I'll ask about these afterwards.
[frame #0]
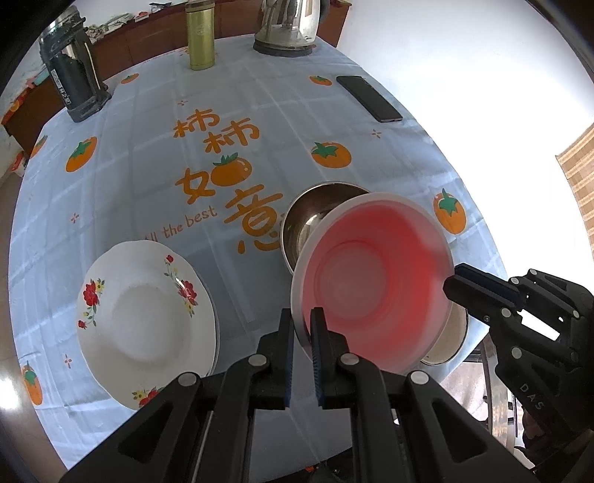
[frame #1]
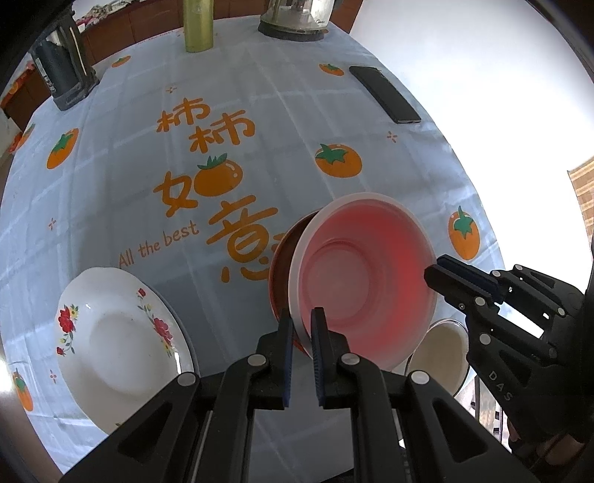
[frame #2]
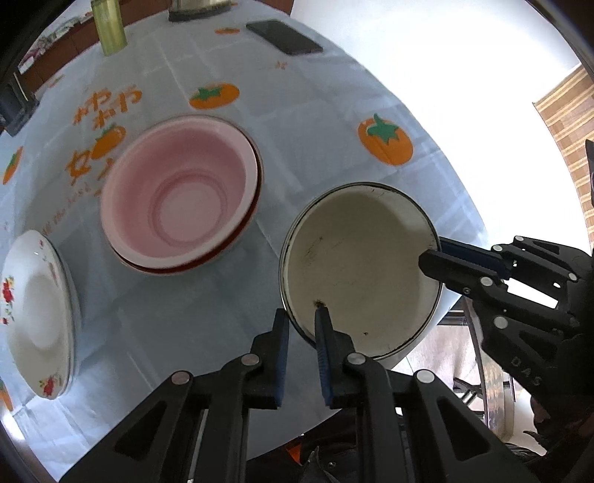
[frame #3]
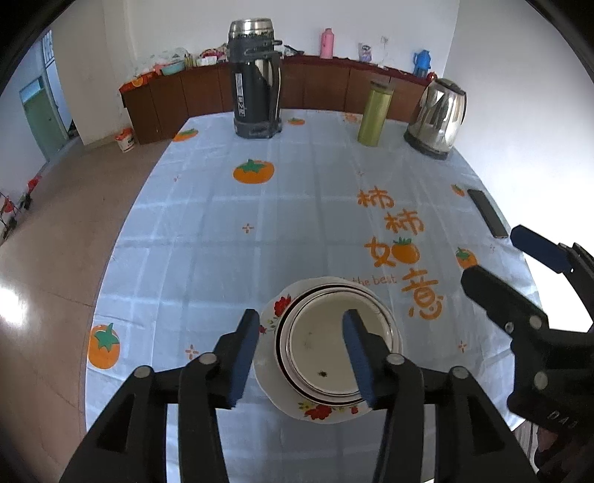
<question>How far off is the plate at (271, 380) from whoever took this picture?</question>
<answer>22.4cm</answer>
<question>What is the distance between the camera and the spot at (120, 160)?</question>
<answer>192.1cm</answer>
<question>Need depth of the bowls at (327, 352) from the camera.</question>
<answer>23.7cm</answer>
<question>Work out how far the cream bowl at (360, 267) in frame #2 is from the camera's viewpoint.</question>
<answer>16.4cm</answer>
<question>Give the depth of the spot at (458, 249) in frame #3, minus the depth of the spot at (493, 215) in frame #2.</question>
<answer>8.8cm</answer>
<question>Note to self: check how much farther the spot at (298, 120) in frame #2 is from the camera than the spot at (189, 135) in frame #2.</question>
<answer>8.5cm</answer>
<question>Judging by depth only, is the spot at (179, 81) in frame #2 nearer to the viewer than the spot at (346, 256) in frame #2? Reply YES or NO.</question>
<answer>NO</answer>
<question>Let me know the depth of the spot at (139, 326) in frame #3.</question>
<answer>27.9cm</answer>
